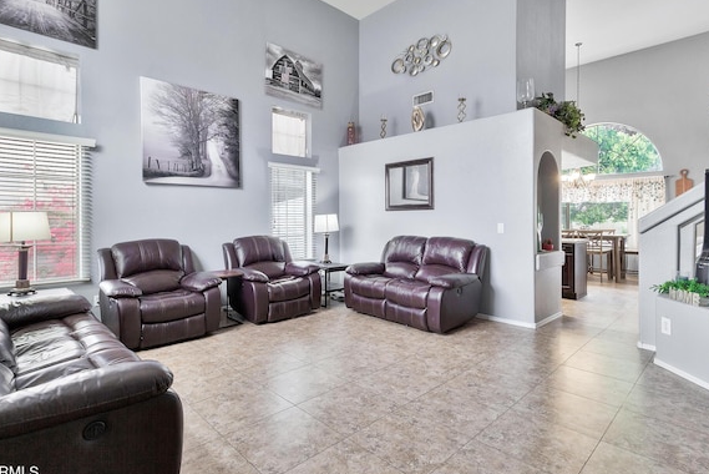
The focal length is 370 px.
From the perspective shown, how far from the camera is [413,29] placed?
605cm

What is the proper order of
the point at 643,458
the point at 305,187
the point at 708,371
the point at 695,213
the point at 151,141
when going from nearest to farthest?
the point at 643,458
the point at 708,371
the point at 695,213
the point at 151,141
the point at 305,187

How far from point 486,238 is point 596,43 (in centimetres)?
604

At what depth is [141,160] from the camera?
4.32 m

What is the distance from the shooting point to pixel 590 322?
4.71 metres

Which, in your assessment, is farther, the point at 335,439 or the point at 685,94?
the point at 685,94

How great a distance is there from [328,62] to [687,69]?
7396 mm

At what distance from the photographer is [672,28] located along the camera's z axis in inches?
286

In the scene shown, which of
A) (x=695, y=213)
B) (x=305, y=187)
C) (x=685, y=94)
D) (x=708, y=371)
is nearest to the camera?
(x=708, y=371)

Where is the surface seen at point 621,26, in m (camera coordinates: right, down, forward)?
(5.06, -3.99, 7.12)

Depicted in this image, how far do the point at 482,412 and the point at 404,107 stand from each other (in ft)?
16.3

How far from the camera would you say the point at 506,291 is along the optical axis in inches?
184

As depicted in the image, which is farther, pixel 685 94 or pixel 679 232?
pixel 685 94

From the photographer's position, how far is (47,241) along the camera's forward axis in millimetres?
3754

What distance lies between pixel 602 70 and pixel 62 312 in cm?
1094

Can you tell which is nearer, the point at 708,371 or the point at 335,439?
the point at 335,439

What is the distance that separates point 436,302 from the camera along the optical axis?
13.4 ft

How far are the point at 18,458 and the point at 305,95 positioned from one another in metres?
5.68

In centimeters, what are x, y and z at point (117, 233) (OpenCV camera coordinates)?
(-269, -4, 419)

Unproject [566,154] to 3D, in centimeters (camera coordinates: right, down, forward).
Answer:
(305, -120, 543)

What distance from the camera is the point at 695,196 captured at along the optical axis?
3.45 metres

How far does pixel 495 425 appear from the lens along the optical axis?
2.31 m

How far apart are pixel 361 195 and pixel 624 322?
13.1 ft
